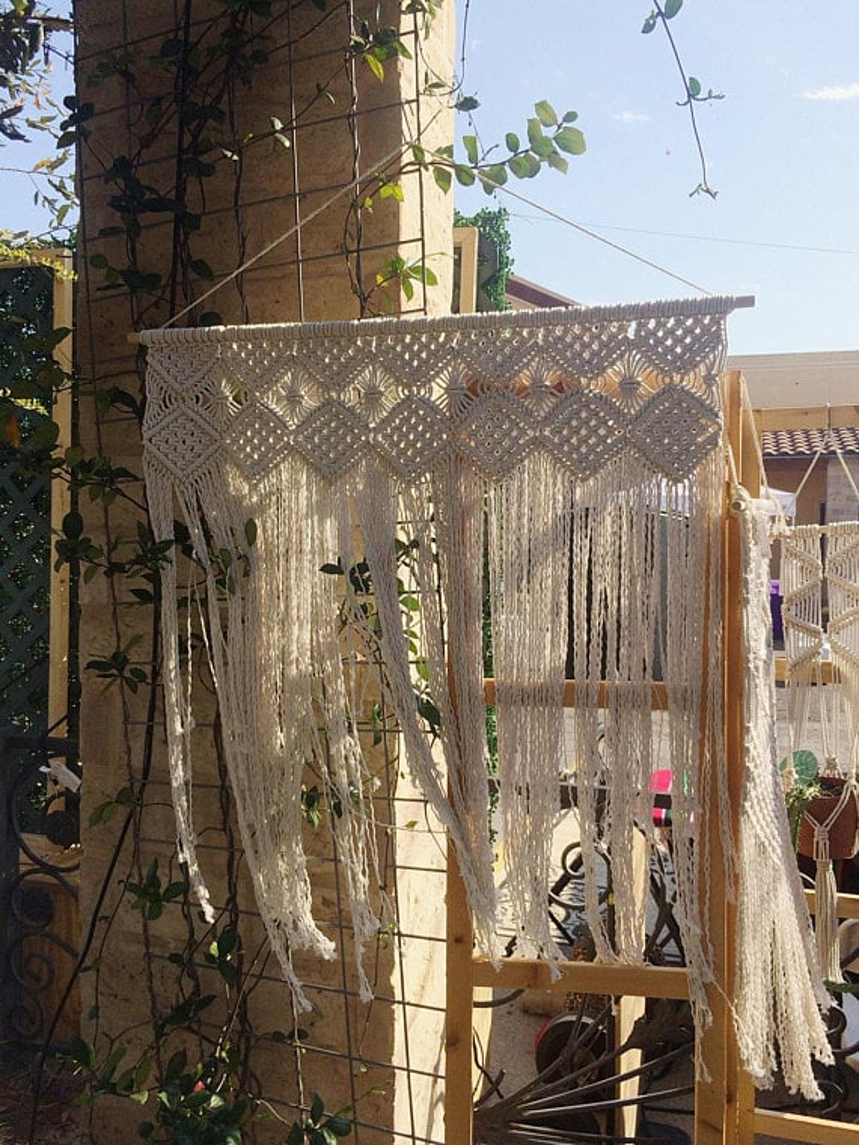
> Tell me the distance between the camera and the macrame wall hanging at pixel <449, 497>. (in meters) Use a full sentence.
The macrame wall hanging at pixel <449, 497> has a depth from the camera of 2.07 meters.
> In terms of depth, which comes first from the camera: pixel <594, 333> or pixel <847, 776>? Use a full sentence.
Between pixel <594, 333> and pixel <847, 776>, the lens is nearest to pixel <594, 333>.
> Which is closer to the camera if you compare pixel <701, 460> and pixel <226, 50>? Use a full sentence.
Comparing pixel <701, 460> with pixel <226, 50>, the nearer to the camera is pixel <701, 460>.
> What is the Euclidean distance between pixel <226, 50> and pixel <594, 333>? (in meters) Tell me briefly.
Between pixel <226, 50> and pixel <594, 333>, the distance is 0.92 meters.
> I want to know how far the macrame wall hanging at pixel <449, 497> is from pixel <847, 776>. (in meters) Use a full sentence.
The vector from the macrame wall hanging at pixel <449, 497> to pixel <847, 776> has a length of 1.07 meters.
